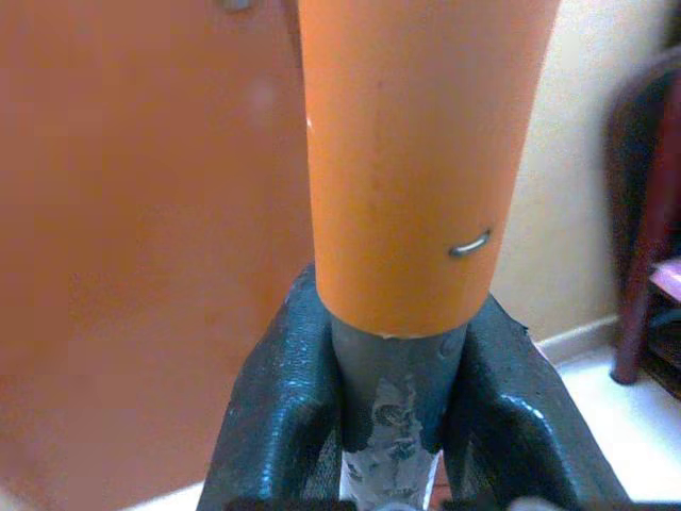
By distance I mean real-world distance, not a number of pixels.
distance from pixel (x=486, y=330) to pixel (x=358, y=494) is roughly 4.5 cm
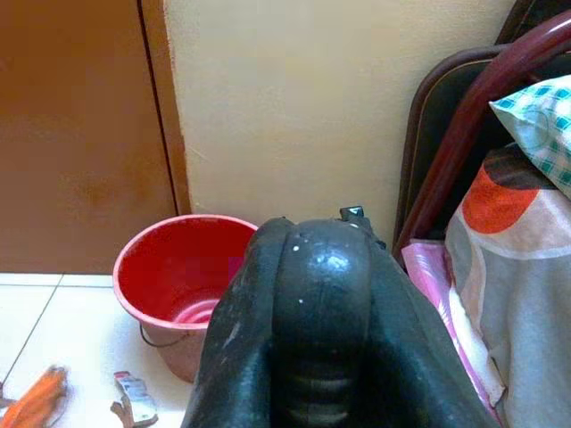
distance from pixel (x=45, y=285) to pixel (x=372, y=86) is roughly 88.9 cm
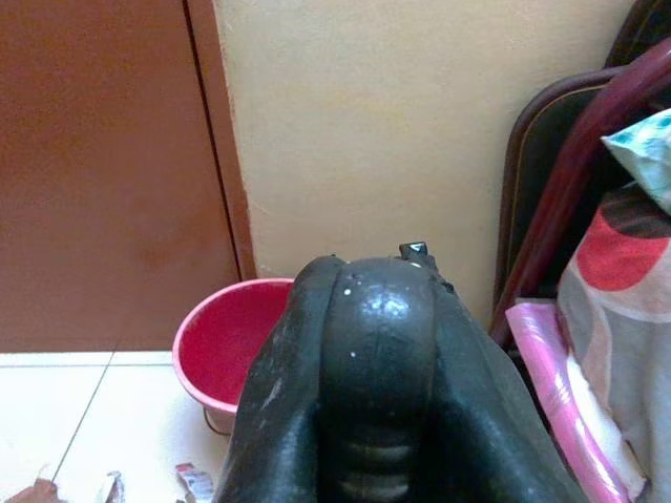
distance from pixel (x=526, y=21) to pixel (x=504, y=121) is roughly 12.9 cm
